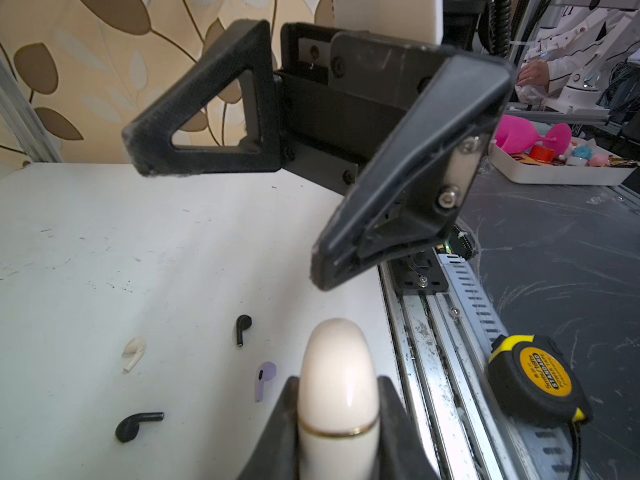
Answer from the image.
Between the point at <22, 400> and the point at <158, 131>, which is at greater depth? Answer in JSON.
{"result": "point at <22, 400>"}

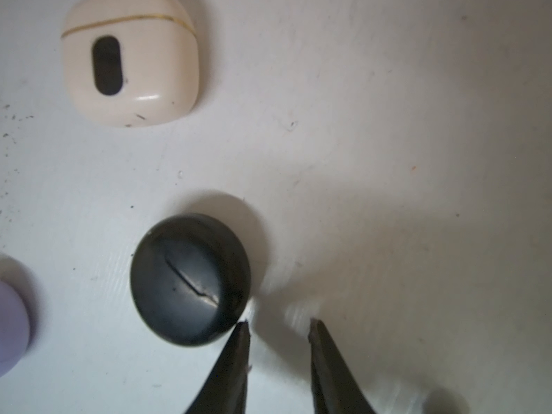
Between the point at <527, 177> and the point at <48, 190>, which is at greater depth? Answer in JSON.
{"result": "point at <48, 190>"}

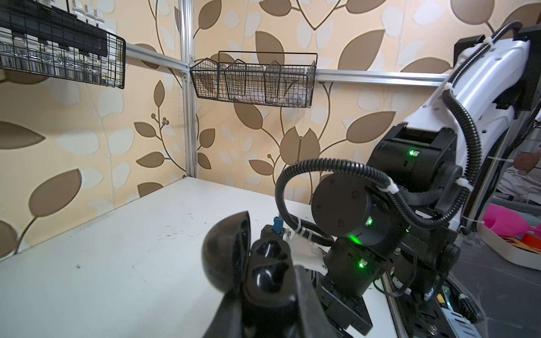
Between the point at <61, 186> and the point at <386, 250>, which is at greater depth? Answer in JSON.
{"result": "point at <61, 186>"}

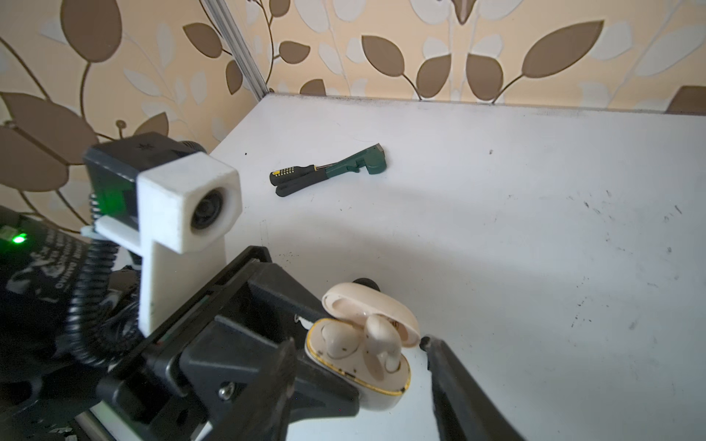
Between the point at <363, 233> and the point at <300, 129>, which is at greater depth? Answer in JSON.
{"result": "point at <300, 129>"}

